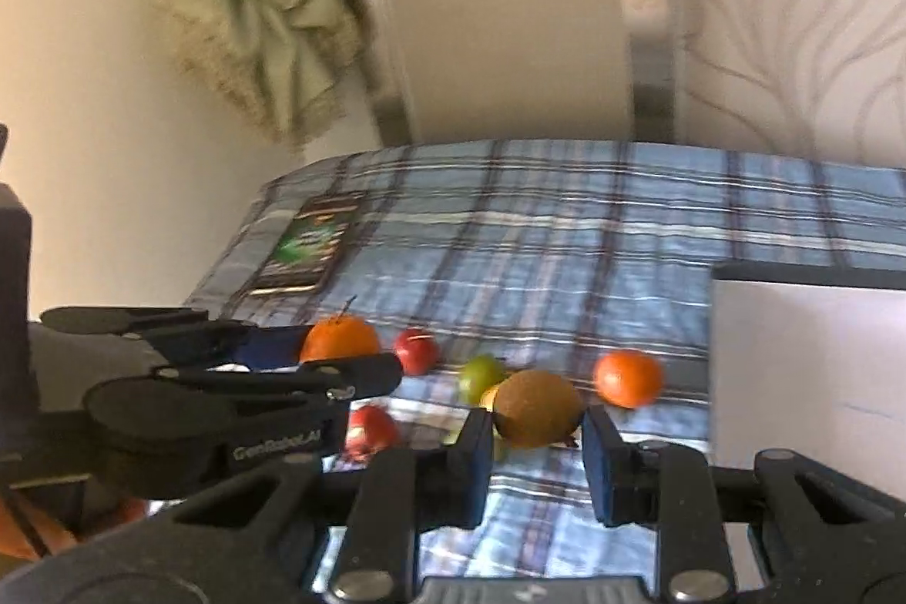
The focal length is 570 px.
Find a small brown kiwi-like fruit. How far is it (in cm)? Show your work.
Pixel: (538, 407)
Edges: (534, 370), (542, 445)
Size in the image = sqrt((542 - 534)**2 + (445 - 370)**2) = 75 px
True size ~ 2.0 cm
Distance = focal length * true size / size in the image = 570 * 2.0 / 75 = 15.2 cm
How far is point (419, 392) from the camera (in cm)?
36.5
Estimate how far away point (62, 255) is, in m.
0.46
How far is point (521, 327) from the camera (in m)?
0.40
